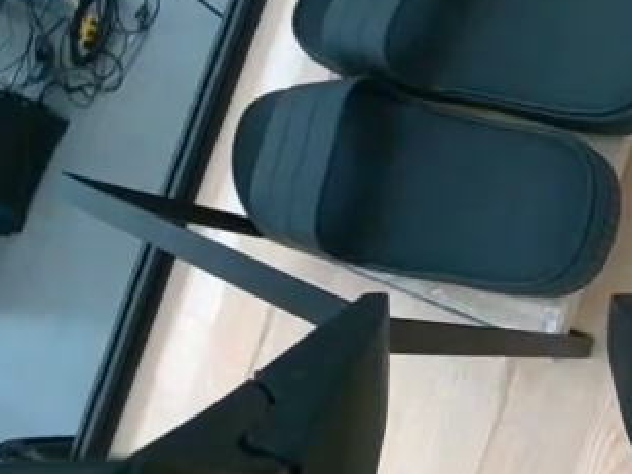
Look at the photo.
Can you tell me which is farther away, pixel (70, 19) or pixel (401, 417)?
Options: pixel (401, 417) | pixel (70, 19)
pixel (70, 19)
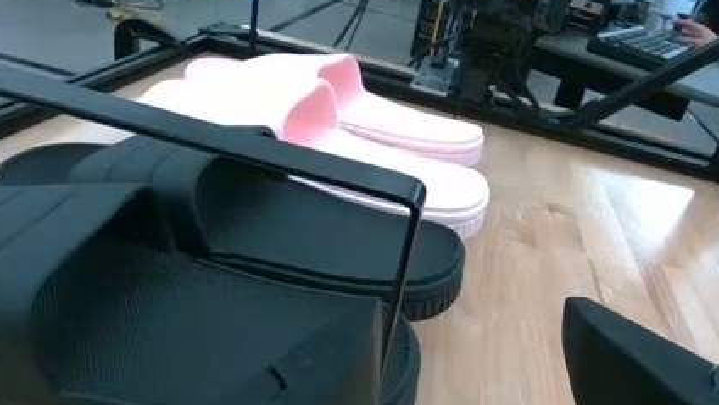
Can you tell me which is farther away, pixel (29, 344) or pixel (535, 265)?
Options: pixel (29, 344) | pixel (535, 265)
pixel (535, 265)
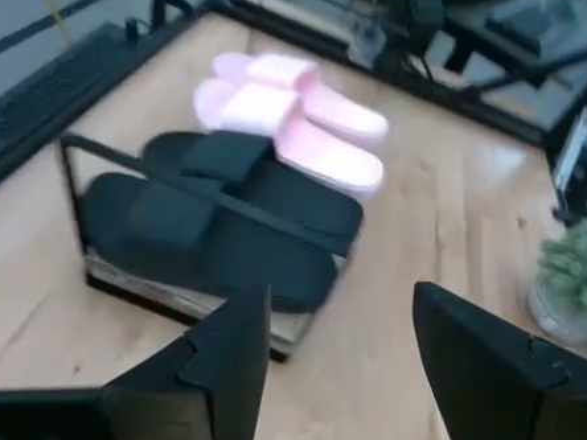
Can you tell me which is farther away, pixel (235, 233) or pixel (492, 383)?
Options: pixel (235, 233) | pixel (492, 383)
pixel (235, 233)
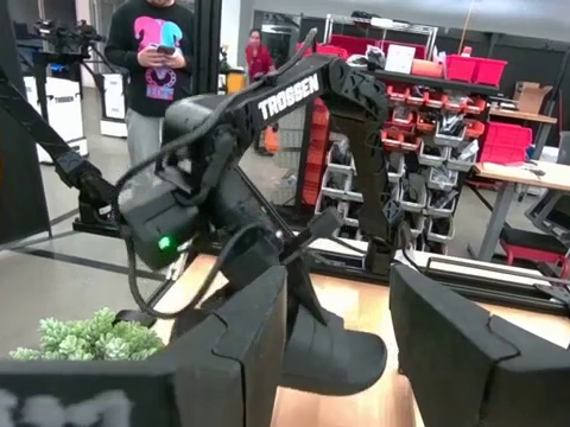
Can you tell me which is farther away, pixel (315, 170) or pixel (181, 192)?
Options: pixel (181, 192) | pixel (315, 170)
pixel (315, 170)
